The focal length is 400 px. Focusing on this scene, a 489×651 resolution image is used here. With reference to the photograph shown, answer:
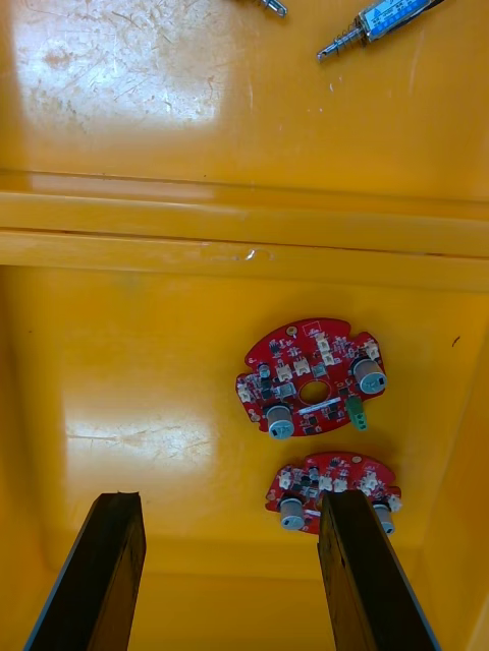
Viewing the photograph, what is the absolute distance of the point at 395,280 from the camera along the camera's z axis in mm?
172

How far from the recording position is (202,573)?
0.32 m

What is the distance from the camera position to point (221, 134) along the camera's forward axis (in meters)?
0.21

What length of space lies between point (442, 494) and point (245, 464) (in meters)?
0.15

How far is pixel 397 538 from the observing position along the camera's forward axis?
310 millimetres

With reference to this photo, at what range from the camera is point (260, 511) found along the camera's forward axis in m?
0.30

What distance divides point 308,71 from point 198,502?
288 millimetres

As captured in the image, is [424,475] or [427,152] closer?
[427,152]

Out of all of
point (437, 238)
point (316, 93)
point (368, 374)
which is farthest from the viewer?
point (368, 374)

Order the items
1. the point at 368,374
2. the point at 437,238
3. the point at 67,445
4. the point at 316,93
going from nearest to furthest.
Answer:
the point at 437,238 → the point at 316,93 → the point at 368,374 → the point at 67,445

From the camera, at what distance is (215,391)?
10.38 inches

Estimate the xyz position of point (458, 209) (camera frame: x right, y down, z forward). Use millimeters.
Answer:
(111, -53, 197)

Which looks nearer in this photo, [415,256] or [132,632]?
[415,256]

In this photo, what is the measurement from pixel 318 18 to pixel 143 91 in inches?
3.67

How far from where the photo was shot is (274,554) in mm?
316

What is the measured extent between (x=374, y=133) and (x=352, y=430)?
0.613 ft

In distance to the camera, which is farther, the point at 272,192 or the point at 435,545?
the point at 435,545

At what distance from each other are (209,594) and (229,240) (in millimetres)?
295

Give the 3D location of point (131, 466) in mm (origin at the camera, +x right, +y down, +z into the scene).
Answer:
(-74, 109, 287)

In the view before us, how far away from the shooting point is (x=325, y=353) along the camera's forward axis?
0.23m

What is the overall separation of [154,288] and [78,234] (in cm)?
7.5

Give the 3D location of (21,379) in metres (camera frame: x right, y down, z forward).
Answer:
(-0.141, 0.043, 0.263)

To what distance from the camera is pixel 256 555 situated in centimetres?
31.7
